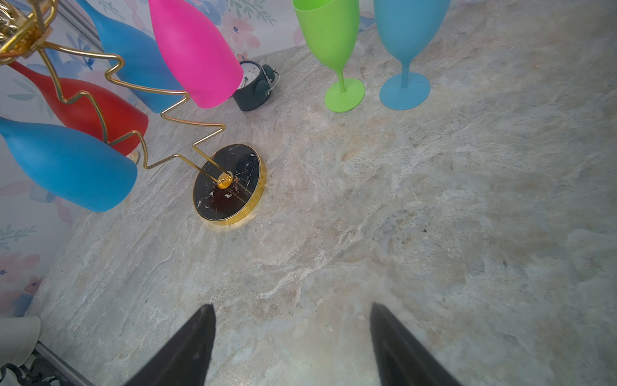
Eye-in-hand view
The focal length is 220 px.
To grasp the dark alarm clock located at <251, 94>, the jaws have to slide left.
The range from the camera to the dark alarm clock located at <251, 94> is 45.3 cm.
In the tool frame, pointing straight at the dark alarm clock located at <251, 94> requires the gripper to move up.
